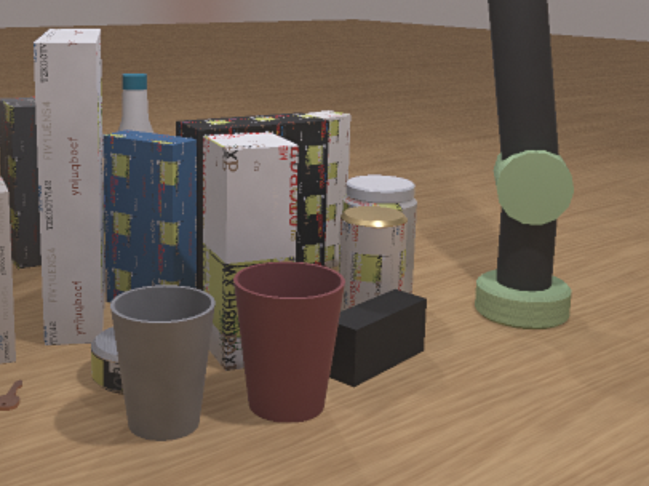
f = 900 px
(1) What's the distance from my viewpoint to the box @ <149, 211>?
Solution: 90.9 cm.
(2) What's the 3D distance the box @ <149, 211> to the block @ <378, 336>?
Solution: 27.1 cm.
(3) How far does the spot at pixel <261, 363> sit from the spot at pixel <47, 210>?
Solution: 26.1 cm.
(4) Work out how far the block @ <378, 336> is from the camera's viewpoint.
Solution: 81.3 cm.
(5) Give the depth of the spot at pixel <635, 114> relative to the camera.
Solution: 242.3 cm.
(6) Does the spot at pixel <215, 294> fall at a range of less than 140 cm from the camera? True or false?
Solution: True.
